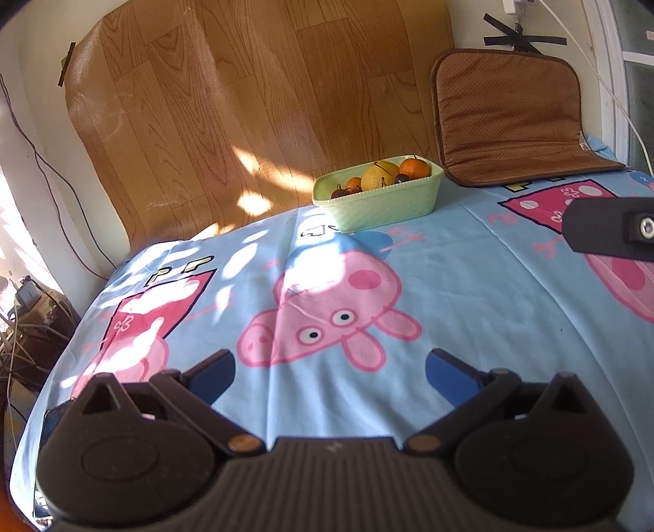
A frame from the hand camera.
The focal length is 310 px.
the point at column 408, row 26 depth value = 37 centimetres.
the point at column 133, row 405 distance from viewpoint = 7 centimetres.
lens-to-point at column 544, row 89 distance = 42 centimetres.
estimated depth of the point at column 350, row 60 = 41 centimetres.
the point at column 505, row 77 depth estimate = 41 centimetres.
